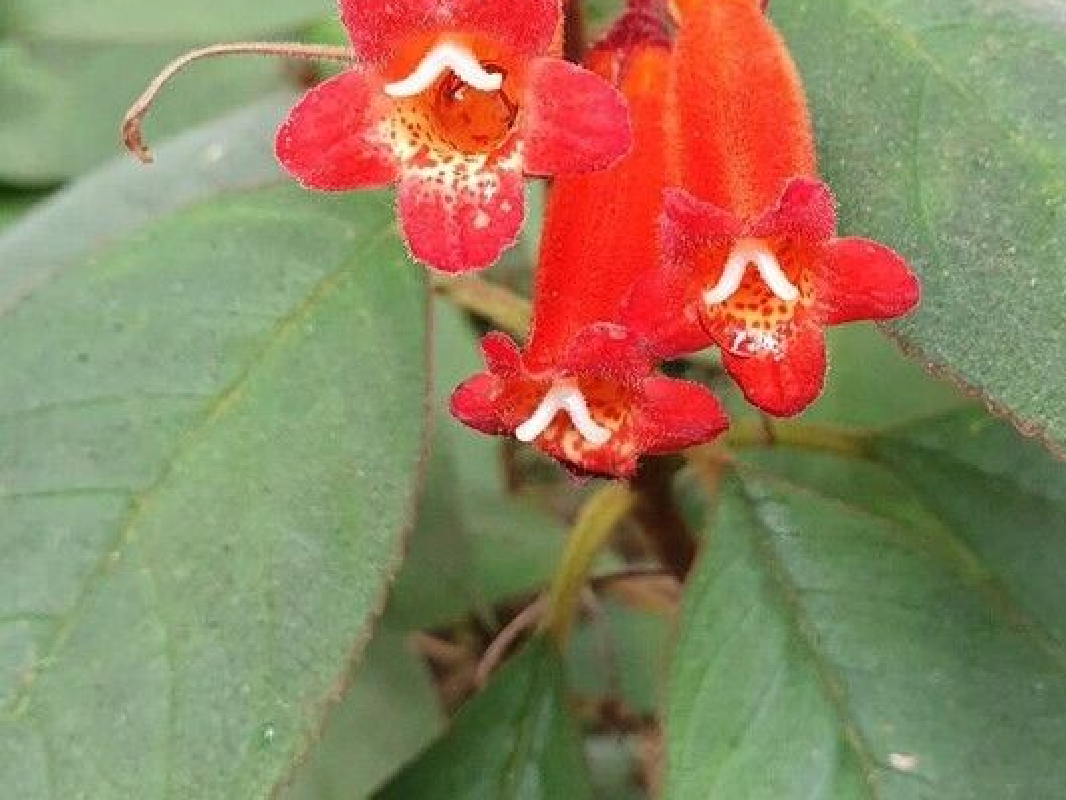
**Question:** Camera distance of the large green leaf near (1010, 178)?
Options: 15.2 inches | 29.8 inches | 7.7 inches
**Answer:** 7.7 inches

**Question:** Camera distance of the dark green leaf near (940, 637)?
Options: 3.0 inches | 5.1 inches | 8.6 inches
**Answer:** 8.6 inches

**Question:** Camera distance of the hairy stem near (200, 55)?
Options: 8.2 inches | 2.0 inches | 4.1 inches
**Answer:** 8.2 inches

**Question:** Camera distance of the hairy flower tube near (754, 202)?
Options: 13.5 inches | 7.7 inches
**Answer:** 7.7 inches

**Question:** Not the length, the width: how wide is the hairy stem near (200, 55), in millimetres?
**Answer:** 1 millimetre.

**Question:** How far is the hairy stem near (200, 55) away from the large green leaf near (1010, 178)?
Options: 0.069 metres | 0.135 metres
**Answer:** 0.069 metres

